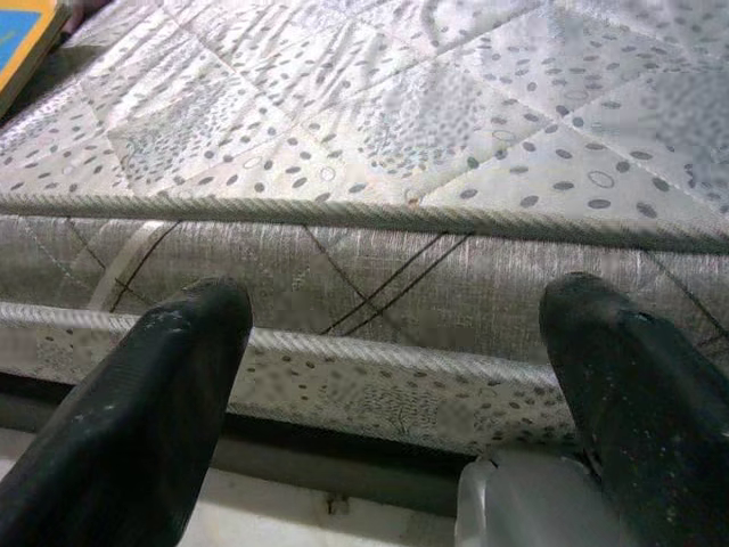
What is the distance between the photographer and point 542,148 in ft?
0.72

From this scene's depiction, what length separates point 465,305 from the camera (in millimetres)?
207

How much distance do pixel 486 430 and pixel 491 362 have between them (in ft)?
0.25

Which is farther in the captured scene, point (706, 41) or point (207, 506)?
point (207, 506)

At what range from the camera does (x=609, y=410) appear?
0.07 meters

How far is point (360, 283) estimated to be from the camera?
0.715ft

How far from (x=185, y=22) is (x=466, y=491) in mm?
428

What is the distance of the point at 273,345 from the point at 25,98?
0.29m

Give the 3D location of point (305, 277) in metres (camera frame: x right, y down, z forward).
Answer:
(-0.030, 0.002, 0.226)

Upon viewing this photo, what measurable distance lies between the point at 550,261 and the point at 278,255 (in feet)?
0.41

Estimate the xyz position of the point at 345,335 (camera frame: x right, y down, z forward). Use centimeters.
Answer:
(-1.1, 3.1, 23.2)

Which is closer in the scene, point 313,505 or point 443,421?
point 443,421

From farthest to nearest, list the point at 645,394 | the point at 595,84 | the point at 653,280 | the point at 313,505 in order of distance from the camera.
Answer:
the point at 313,505, the point at 595,84, the point at 653,280, the point at 645,394

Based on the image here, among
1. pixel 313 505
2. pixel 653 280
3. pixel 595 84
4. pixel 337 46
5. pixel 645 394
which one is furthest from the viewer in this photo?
pixel 313 505

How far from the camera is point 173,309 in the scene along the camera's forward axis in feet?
0.25

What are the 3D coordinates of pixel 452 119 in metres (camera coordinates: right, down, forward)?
(0.045, -0.082, 0.246)

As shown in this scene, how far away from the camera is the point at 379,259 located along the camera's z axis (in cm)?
21.2

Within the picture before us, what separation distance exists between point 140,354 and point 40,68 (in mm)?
441

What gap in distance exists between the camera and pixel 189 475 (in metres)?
0.07

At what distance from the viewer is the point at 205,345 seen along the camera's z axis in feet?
0.24

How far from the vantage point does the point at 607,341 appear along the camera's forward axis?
0.07m

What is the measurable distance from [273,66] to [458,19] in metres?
0.13

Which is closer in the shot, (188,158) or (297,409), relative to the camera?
(188,158)
